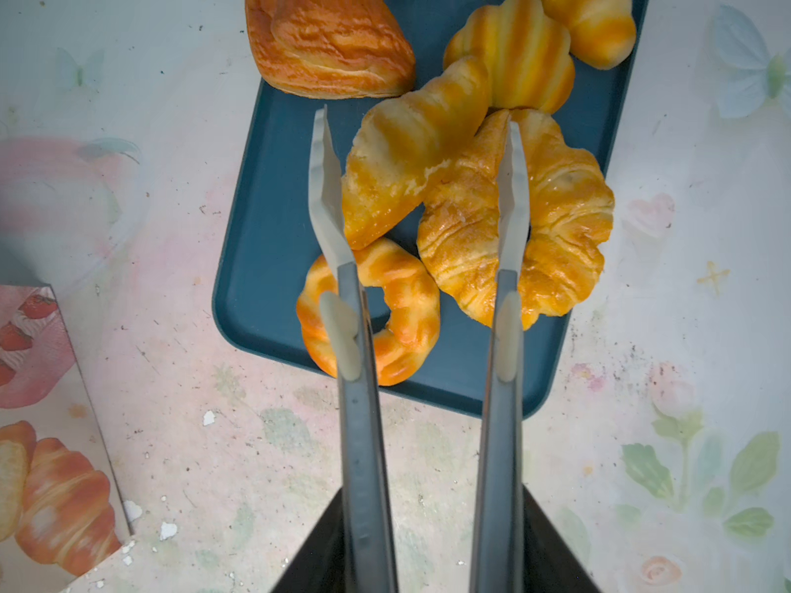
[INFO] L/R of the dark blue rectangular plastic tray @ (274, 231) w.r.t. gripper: Left.
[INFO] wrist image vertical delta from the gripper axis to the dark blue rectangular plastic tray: 2 cm up.
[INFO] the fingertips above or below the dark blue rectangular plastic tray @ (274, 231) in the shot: Below.
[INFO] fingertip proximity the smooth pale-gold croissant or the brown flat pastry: The smooth pale-gold croissant.
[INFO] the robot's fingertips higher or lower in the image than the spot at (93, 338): Lower.
